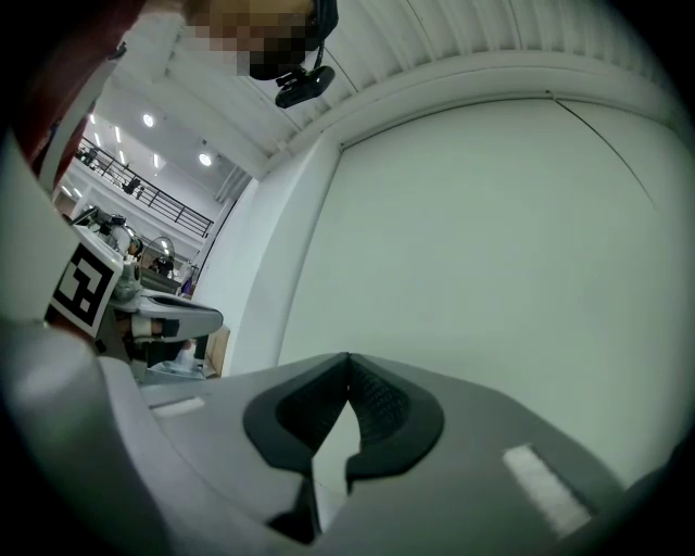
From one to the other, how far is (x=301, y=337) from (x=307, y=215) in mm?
686

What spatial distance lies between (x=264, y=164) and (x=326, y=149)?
1.241 meters

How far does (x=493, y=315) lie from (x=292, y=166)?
5.338 feet

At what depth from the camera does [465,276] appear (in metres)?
0.406

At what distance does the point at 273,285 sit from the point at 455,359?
0.766m

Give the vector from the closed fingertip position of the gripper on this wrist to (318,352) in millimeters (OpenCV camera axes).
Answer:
(-110, 242, 480)

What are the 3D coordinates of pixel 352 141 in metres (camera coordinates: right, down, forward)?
(0.025, -1.149, 1.178)

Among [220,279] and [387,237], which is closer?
[387,237]

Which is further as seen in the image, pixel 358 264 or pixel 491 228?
pixel 358 264

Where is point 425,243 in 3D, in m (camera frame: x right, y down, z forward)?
(0.254, -0.106, 0.515)

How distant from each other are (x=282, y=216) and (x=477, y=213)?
857 mm

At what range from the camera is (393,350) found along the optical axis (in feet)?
1.452

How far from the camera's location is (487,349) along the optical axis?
31.1 centimetres

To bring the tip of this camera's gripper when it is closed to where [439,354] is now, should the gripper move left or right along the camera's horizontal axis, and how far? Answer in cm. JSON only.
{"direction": "right", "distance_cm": 24.1}

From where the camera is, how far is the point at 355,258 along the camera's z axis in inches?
26.01

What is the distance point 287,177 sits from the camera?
1139mm

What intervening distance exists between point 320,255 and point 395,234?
38.2 centimetres

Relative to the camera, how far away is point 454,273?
1.403 feet

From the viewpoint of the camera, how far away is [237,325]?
610mm

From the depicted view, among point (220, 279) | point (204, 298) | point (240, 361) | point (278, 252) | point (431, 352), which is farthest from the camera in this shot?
point (204, 298)

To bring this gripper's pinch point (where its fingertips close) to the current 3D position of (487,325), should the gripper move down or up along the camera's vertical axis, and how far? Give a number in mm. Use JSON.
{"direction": "down", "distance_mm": 73}

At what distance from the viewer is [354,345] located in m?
0.518

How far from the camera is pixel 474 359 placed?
0.319 metres

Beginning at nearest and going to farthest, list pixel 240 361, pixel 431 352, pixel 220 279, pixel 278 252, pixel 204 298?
pixel 431 352
pixel 240 361
pixel 278 252
pixel 220 279
pixel 204 298

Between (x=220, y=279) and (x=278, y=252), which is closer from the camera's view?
(x=278, y=252)

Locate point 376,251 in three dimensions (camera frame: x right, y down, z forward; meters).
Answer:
(0.103, -0.092, 0.617)

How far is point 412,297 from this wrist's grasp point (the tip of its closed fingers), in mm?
418
